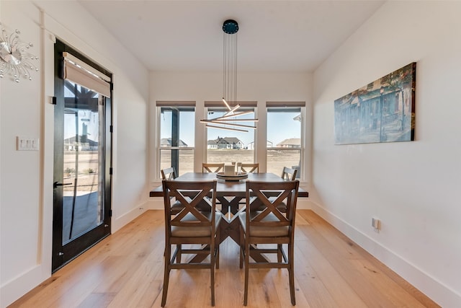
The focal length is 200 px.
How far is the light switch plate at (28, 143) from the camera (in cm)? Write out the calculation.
Opposite edges: (15, 143), (39, 143)
True size ≈ 19.6 cm
Size in the image = 39 - 15 = 24 px
Depth = focal length * true size / size in the image = 200 * 19.6 / 24 = 163.3 cm
